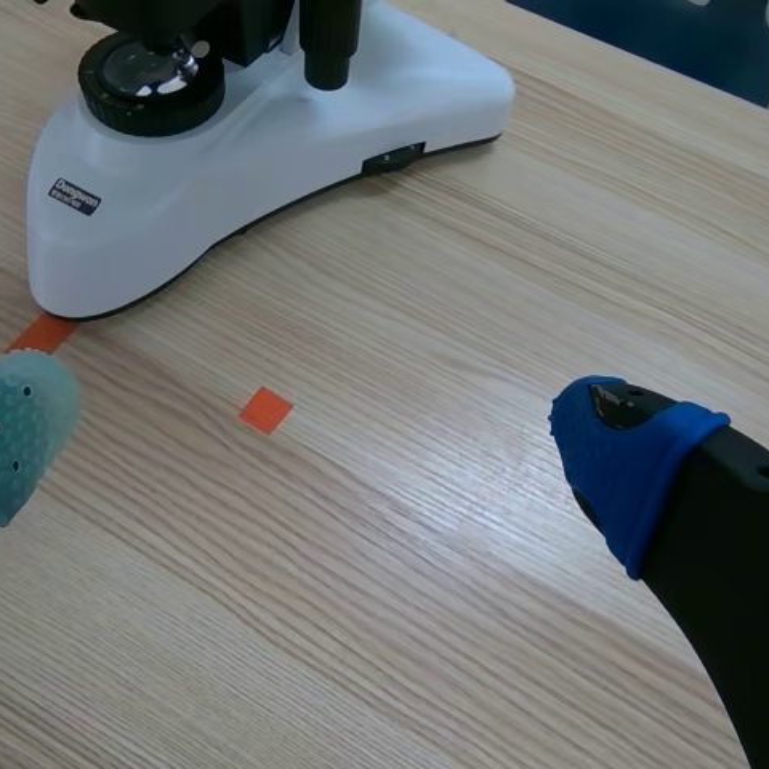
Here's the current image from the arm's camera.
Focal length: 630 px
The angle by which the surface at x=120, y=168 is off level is 34 deg.
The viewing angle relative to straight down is 28 deg.
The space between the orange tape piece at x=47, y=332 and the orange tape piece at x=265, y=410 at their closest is 9.6cm.
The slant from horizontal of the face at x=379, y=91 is 17 deg.
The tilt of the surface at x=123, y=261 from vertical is 12 deg.
